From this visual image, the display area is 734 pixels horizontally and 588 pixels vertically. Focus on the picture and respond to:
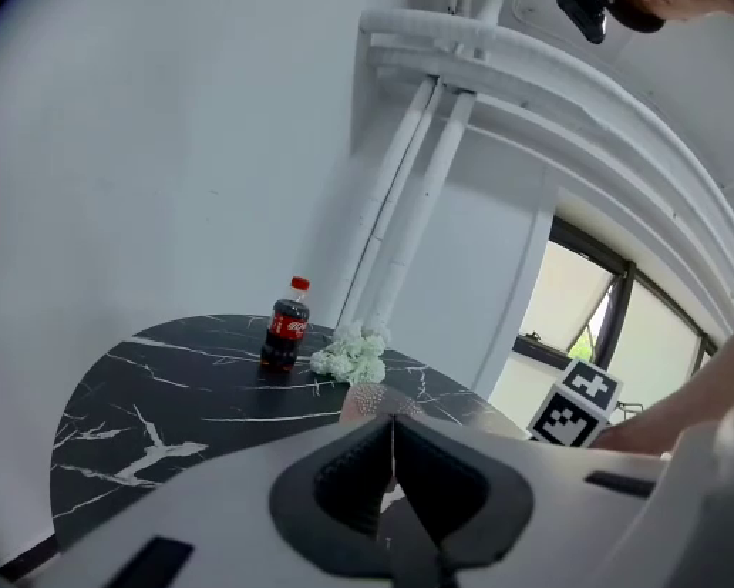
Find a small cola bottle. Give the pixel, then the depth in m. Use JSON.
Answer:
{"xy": [285, 328], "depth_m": 0.327}

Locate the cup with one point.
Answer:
(379, 403)

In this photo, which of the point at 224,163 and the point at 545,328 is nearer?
the point at 224,163

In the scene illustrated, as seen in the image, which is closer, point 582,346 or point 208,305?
point 208,305

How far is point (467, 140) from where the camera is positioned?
0.961m

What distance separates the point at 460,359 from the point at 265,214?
105.0 centimetres

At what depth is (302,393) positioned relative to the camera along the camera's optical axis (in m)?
0.305

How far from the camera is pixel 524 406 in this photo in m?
1.141

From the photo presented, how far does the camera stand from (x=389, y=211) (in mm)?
838

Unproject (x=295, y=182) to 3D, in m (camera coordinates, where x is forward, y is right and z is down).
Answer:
(0.798, -0.288, -0.443)

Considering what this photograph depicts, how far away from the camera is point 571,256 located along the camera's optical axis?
1175mm

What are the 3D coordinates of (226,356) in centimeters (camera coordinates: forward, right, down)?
(32.2, -23.9, 10.1)

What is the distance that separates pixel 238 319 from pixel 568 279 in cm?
195.1

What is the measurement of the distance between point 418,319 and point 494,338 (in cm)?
39.3

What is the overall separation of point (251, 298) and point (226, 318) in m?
0.338

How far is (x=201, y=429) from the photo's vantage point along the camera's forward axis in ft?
0.548

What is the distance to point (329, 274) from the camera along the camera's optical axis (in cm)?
99.5

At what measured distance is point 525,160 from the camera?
89.8 cm

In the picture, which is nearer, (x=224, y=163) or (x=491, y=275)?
(x=224, y=163)
